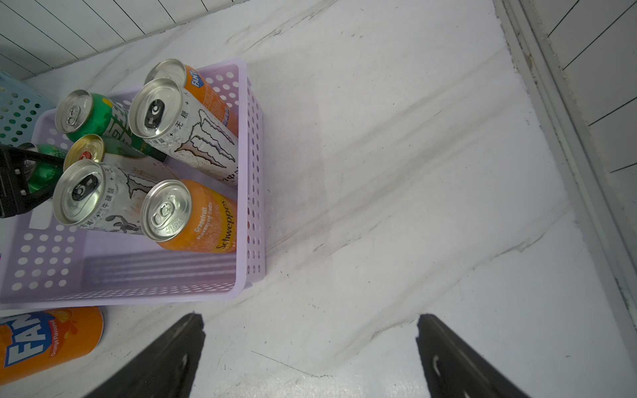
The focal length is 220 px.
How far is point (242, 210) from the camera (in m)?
0.22
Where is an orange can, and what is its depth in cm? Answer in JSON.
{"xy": [189, 216], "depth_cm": 19.6}
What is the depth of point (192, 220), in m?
0.20
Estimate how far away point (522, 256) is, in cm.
23.2
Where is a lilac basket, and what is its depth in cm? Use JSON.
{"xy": [65, 266], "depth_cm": 33.1}
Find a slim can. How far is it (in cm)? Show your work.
Location: (171, 119)
Edges: (174, 158), (206, 109)
Apparent size = sqrt((206 - 174)**2 + (158 - 109)**2) = 59 px
True size ~ 5.2 cm
Distance from the camera = focal length * true size / apparent size = 220 * 5.2 / 59 = 19.4 cm
